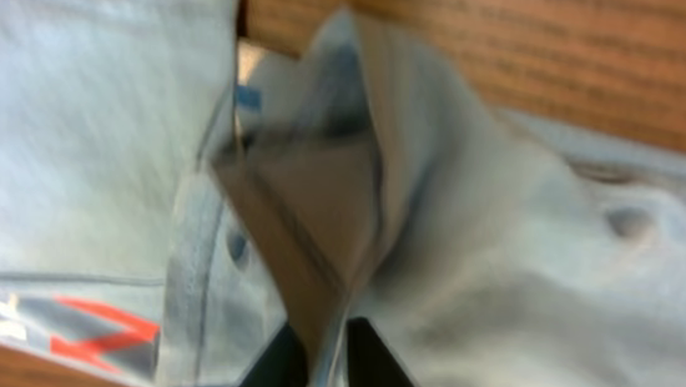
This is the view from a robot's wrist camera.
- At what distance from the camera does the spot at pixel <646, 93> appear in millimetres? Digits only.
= 129
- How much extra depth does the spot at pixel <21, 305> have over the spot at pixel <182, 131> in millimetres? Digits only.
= 36
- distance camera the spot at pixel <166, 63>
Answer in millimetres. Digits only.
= 133
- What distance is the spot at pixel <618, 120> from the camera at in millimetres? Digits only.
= 133
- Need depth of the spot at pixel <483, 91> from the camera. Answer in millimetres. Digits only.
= 133
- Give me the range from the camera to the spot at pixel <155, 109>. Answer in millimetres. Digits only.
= 135
